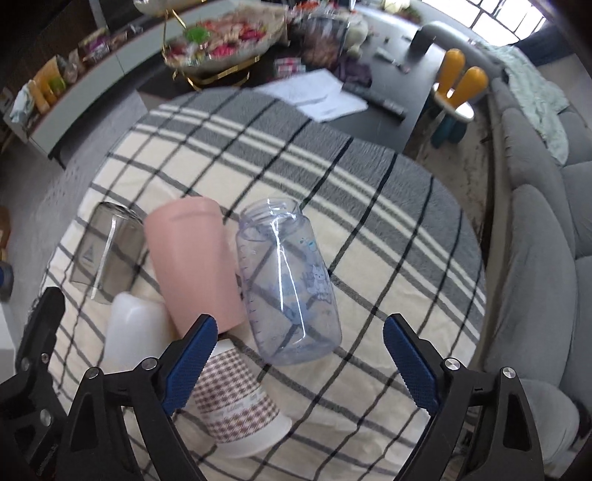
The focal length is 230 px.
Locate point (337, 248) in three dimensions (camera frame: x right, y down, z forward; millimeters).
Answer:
(39, -7, 229)

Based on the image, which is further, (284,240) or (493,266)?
(493,266)

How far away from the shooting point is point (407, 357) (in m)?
0.080

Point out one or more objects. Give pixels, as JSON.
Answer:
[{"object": "clear bottle", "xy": [287, 281]}]

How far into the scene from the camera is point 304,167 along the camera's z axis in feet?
0.809

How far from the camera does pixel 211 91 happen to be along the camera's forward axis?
26.9 centimetres

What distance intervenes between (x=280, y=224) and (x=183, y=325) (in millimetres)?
106

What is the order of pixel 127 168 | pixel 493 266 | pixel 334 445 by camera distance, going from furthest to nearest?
1. pixel 493 266
2. pixel 127 168
3. pixel 334 445

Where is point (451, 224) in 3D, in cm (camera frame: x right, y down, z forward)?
(19.8, -4.0, 24.8)

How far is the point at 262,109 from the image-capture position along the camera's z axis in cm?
26.4

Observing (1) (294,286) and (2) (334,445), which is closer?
(1) (294,286)

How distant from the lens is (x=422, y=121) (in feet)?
3.188

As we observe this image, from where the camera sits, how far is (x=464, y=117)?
705 mm

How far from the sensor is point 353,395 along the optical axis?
7.72 inches

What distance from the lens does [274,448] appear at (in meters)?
0.175

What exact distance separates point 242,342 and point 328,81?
0.536m

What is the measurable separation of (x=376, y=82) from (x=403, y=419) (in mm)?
682

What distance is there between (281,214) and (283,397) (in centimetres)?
17.1
